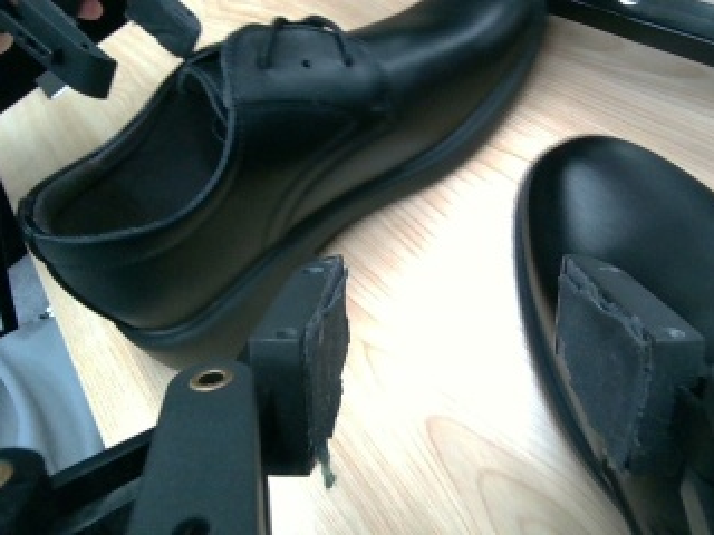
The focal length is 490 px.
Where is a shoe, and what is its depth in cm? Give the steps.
Pixel: (311, 119)
Edge pixels: (217, 45), (362, 215)
Apparent span = √((362 − 217)² + (215 − 45)²) = 223 px
Real span ≈ 9.8 cm
Distance from the camera = focal length × real span / apparent span = 490 × 9.8 / 223 = 21.5 cm
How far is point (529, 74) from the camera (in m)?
0.28
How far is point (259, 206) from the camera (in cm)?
19.9
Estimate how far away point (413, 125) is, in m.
0.23
